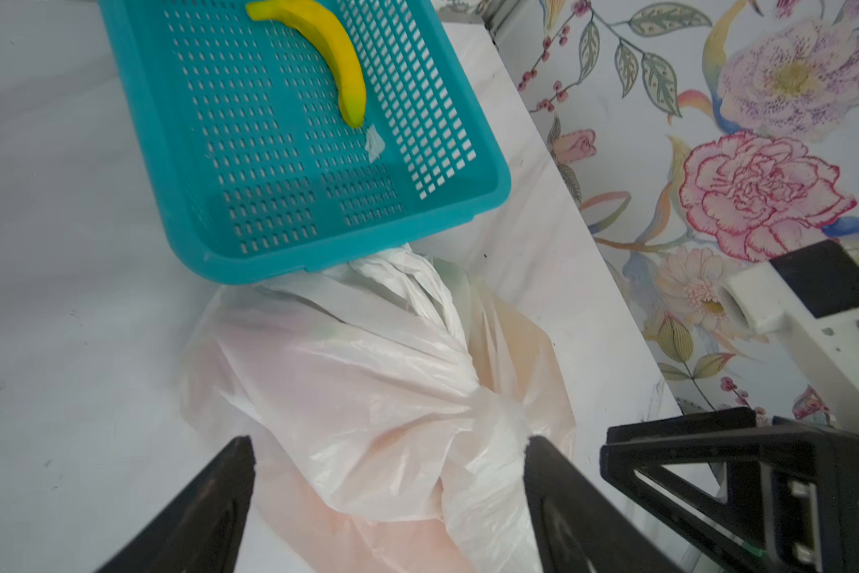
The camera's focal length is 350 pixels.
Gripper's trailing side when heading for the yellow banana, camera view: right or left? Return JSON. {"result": "right"}
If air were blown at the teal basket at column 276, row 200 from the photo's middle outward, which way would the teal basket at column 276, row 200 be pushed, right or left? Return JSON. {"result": "left"}
